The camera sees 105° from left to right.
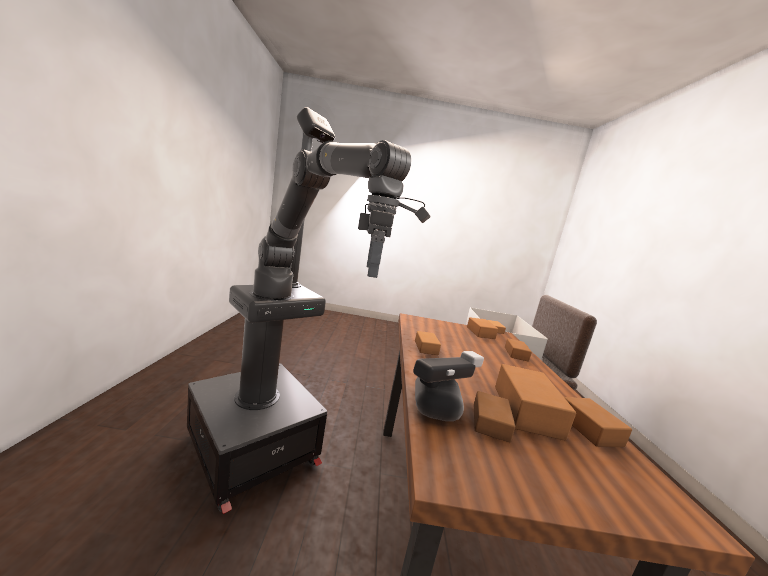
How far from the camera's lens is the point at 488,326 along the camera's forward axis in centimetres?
150.0

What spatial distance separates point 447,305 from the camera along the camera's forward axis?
3.70 m

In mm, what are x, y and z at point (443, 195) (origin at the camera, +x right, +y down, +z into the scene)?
(683, -1062, 3418)

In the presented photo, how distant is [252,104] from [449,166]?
6.743ft

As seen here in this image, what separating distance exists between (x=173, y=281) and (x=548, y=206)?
3.72m

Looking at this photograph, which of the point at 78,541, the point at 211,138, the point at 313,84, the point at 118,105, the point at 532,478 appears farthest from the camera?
the point at 313,84

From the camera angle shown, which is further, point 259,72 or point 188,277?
point 259,72

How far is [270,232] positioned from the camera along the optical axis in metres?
1.10

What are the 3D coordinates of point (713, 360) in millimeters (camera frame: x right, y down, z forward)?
(1906, 419, 1723)

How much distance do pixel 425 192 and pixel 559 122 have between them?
5.218 ft

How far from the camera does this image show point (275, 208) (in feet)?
11.48

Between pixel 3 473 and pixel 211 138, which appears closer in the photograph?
pixel 3 473

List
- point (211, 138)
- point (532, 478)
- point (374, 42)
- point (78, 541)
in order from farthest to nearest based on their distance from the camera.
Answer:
1. point (374, 42)
2. point (211, 138)
3. point (78, 541)
4. point (532, 478)

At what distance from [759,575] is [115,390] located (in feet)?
10.71

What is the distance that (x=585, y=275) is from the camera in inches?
115.76

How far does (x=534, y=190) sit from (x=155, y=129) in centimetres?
345.6

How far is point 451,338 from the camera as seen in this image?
4.625 ft

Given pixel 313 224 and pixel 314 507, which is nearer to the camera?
pixel 314 507

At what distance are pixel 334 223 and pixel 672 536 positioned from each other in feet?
11.14

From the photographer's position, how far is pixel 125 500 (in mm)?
1139

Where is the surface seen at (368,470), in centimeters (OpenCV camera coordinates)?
(-7.7, 90.3, 147.3)

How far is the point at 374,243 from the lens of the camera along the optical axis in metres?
0.59

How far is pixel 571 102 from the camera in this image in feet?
9.01
